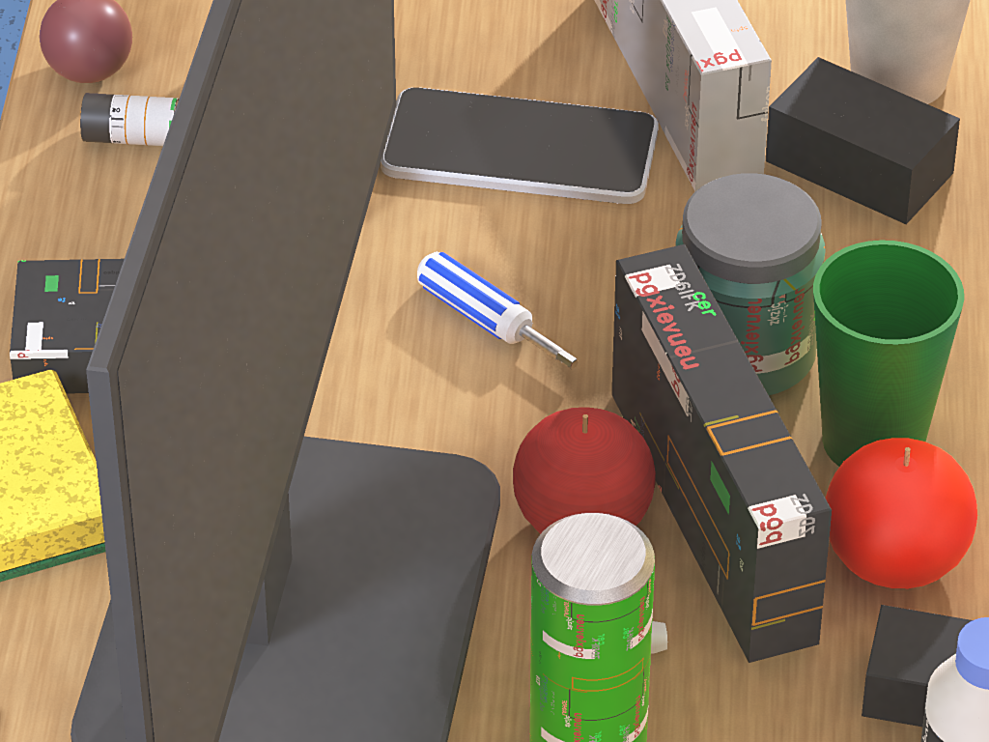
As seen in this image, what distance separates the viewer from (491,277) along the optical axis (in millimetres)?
1929

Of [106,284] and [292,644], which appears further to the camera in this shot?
[106,284]

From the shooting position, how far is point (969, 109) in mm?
2023

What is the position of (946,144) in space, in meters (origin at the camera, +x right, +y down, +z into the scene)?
(0.236, -0.118, 1.957)

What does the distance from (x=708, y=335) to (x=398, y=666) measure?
0.700 ft

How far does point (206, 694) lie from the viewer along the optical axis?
1.540 metres

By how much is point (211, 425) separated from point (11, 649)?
0.310m

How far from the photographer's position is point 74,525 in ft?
5.812

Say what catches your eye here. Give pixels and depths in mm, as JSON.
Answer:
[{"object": "can", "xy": [591, 631], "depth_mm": 1609}, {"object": "block", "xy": [861, 140], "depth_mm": 1946}]

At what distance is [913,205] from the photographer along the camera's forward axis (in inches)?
76.92

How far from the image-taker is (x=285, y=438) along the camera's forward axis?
1.659 metres

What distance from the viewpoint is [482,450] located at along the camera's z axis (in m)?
1.841

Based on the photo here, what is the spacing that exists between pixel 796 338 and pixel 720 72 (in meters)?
0.162

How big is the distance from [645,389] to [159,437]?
46.3 centimetres

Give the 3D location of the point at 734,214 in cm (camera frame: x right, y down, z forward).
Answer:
(11.7, -7.6, 182.3)

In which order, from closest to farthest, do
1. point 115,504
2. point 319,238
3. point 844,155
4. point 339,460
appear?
point 115,504, point 319,238, point 339,460, point 844,155

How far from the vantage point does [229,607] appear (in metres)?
1.569

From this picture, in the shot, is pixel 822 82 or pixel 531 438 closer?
pixel 531 438
